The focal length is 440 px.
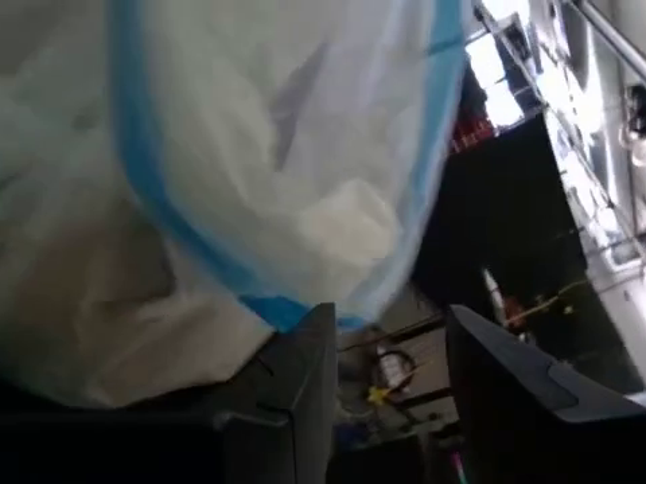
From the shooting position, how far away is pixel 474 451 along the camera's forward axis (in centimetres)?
8.1

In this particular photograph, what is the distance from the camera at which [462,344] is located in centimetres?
8.5

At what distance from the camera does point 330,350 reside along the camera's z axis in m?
0.085

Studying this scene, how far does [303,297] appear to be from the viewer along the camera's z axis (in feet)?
0.438

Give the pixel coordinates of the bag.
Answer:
(288, 160)

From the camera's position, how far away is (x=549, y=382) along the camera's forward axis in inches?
2.39

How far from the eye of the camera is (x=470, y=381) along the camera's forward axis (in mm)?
82

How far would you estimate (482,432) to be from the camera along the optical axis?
7.7cm

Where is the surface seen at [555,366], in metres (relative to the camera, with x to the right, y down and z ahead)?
(0.037, 0.020, 0.066)

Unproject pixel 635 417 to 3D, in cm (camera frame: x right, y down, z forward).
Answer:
(3.1, 1.8, 4.1)

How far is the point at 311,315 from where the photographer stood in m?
0.093

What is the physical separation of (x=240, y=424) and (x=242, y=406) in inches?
0.68
